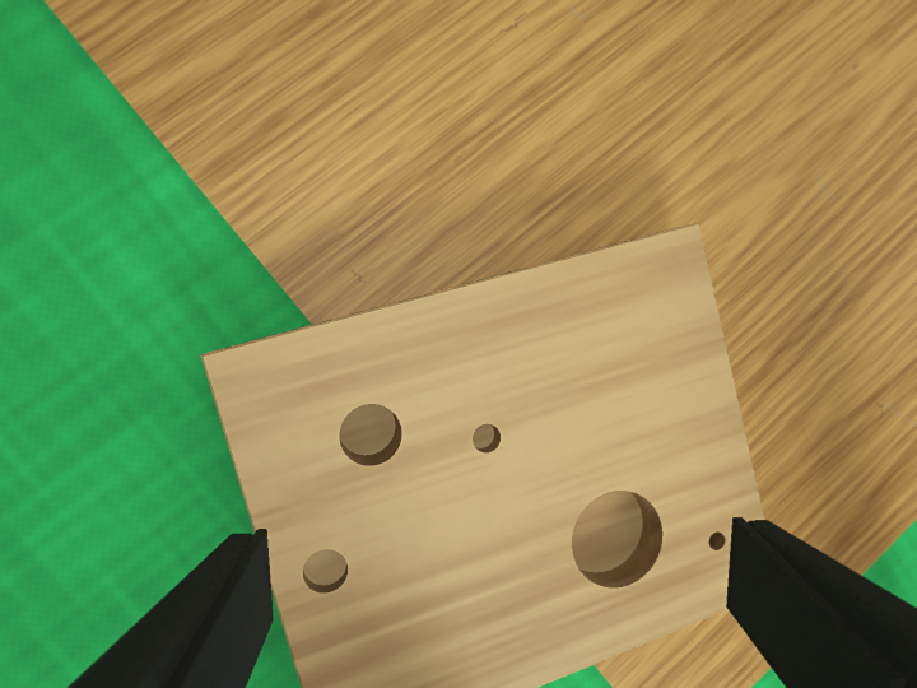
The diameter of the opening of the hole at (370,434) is 15 millimeters.
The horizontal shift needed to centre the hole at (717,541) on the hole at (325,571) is 106 millimeters.
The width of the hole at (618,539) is 26 millimeters.
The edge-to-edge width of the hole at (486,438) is 7 millimeters.
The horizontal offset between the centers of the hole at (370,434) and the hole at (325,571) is 35 millimeters.
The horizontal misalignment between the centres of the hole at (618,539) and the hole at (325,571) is 77 millimeters.
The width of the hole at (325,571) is 11 millimeters.
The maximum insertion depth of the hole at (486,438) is 6 millimeters.
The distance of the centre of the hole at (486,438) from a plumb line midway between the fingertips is 17 millimeters.
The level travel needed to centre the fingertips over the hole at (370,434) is 23 millimeters.
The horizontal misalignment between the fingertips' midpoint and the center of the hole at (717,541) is 80 millimeters.
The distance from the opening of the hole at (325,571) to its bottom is 5 millimeters.
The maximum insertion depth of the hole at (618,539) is 11 millimeters.
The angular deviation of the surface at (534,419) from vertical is 90°.
